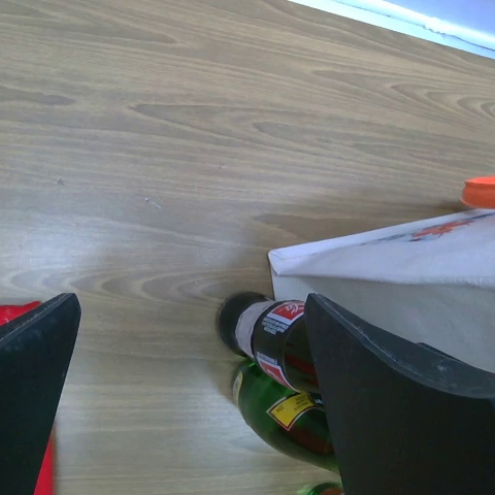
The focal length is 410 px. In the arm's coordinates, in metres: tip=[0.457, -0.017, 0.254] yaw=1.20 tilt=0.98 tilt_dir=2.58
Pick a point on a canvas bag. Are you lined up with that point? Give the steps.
Canvas bag: pixel (447, 283)
Spot straight below the gripper: (133, 292)
Offset right in the image ≈ 0.148 m
Offset up in the image ≈ 0.007 m
Image right, in the arm's axes = (cos(yaw), sin(yaw)) = (cos(1.20), sin(1.20)) = (0.362, 0.932)
Image up, in the arm's axes = (-sin(yaw), cos(yaw)) = (-0.932, 0.362)
Move = offset right * image right + offset up * image up = 0.148 * (0.362, 0.932) + 0.007 * (-0.932, 0.362) = (0.047, 0.140) m
New position = tip + move = (0.457, -0.017) + (0.047, 0.140) = (0.504, 0.123) m
Distance to move = sqrt(0.047^2 + 0.140^2) = 0.148 m
Lined up (within 0.02 m)? 0.148 >= 0.02, so no
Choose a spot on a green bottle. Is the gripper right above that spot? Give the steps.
Green bottle: pixel (289, 418)
Spot straight below the gripper: (133, 292)
Offset right in the image ≈ 0.100 m
Offset up in the image ≈ -0.088 m
Image right, in the arm's axes = (cos(yaw), sin(yaw)) = (cos(1.20), sin(1.20)) = (0.362, 0.932)
Image up, in the arm's axes = (-sin(yaw), cos(yaw)) = (-0.932, 0.362)
Move = offset right * image right + offset up * image up = 0.100 * (0.362, 0.932) + (-0.088) * (-0.932, 0.362) = (0.118, 0.061) m
New position = tip + move = (0.457, -0.017) + (0.118, 0.061) = (0.575, 0.044) m
Distance to move = sqrt(0.118^2 + 0.061^2) = 0.133 m
Lined up (within 0.02 m)? 0.133 >= 0.02, so no
